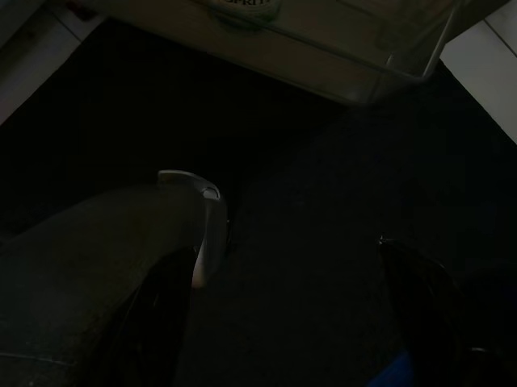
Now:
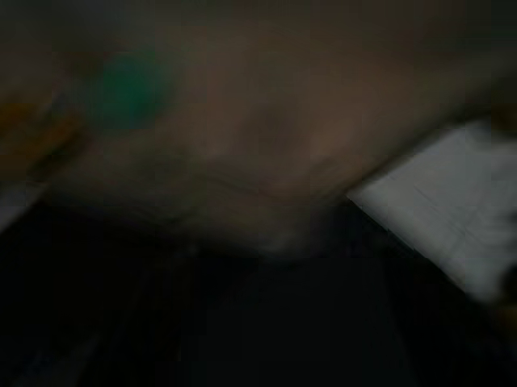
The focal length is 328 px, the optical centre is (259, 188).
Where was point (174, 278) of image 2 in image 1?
on the gripper
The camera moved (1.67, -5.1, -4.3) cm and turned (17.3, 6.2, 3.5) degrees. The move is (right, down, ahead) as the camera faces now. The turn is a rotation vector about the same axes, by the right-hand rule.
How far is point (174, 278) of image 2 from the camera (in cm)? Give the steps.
Match in image 1: it moves with the camera, so can't triangulate
Depth by eye ≈ 8.9 cm
